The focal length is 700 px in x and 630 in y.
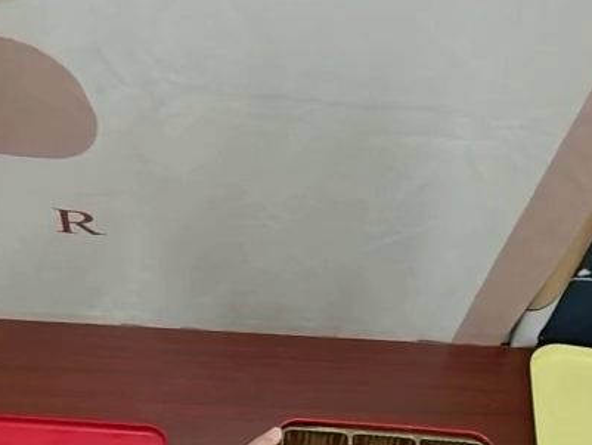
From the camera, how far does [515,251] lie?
0.62 meters

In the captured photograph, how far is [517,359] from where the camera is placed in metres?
0.70

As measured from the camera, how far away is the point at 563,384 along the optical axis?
0.66 m

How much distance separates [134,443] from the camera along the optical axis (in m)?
0.58

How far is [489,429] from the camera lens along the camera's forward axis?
1.986ft

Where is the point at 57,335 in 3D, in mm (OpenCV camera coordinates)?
(-239, 125, 689)

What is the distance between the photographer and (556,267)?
629mm

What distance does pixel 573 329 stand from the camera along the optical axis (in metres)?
0.70

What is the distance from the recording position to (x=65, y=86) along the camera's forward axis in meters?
0.52

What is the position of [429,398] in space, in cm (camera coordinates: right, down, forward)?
(12.9, 18.6, 64.6)

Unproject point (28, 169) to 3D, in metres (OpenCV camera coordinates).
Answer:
(-0.212, -0.044, 0.570)

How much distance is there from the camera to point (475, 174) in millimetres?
562

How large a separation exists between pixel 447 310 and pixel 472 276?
0.179ft
